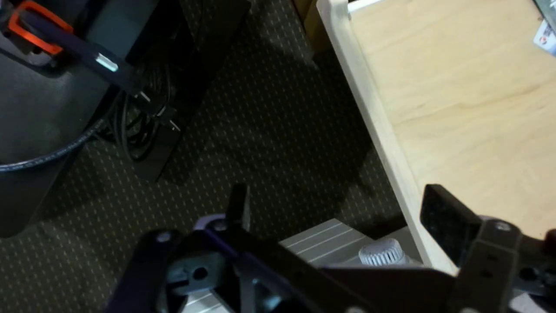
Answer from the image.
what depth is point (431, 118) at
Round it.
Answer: About 35 centimeters.
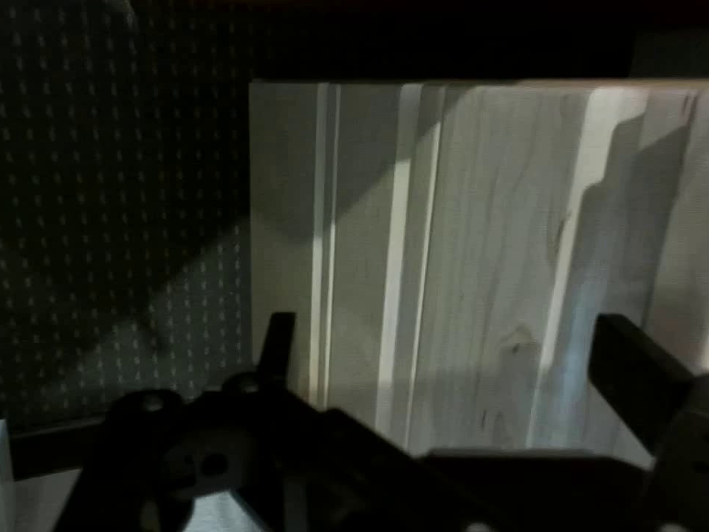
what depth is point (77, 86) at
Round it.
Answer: About 69 centimeters.
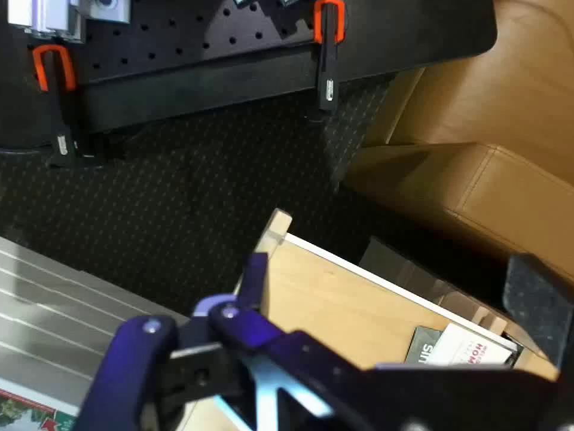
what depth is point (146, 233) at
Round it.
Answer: About 121 centimeters.
